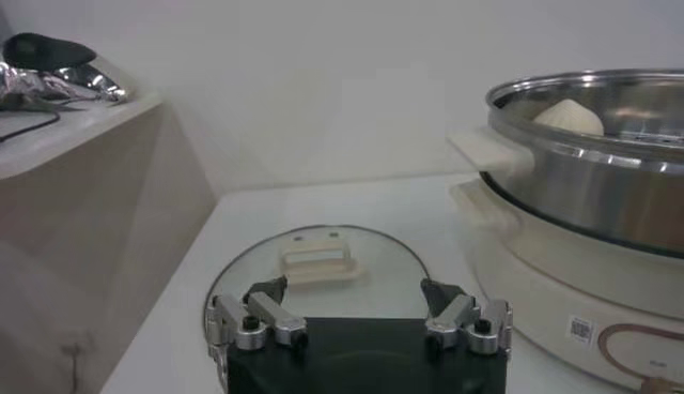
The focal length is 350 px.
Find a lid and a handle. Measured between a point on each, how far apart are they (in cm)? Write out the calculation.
Lid: pixel (355, 272), depth ≈ 42.3 cm
Handle: pixel (493, 153), depth ≈ 28.6 cm
Gap across the image ≈ 16.5 cm
Depth gap = 42.3 - 28.6 = 13.7 cm
Total distance = sqrt(gap across the image^2 + depth gap^2) = sqrt(16.5^2 + 13.7^2) = 21.4 cm
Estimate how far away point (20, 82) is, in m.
0.535
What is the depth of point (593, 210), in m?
0.247
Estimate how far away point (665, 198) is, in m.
0.218
